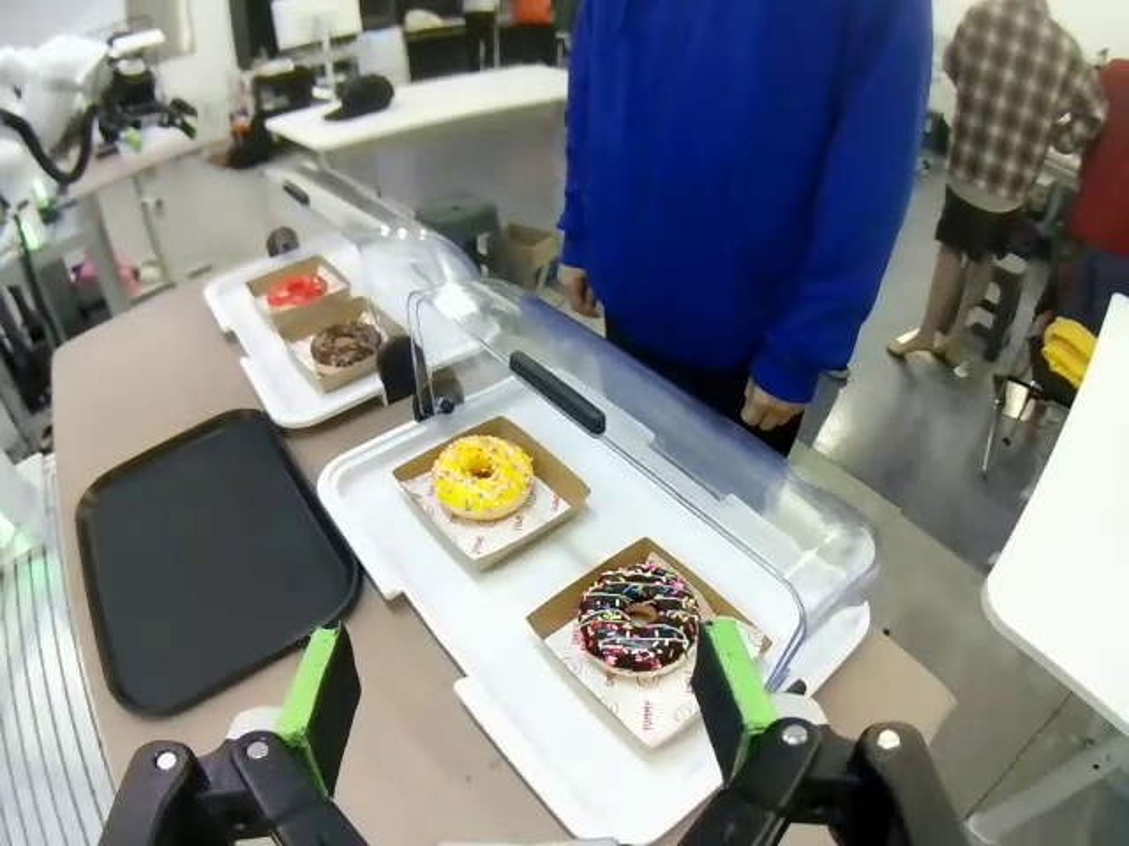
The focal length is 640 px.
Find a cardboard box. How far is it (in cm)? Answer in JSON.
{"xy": [480, 541], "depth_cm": 55.6}
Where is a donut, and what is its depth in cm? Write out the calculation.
Location: (484, 474)
Edges: (434, 477), (533, 477)
Span in the image = 533 - 434 = 99 px
True span: about 9.1 cm
Distance from the camera = focal length * true span / span in the image = 640 * 9.1 / 99 = 58.8 cm
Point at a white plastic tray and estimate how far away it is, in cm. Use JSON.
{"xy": [618, 788], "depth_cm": 39.7}
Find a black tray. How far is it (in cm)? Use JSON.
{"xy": [217, 563], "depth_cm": 54.2}
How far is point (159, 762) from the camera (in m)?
0.08
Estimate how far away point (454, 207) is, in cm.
232.5
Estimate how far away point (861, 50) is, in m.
0.45
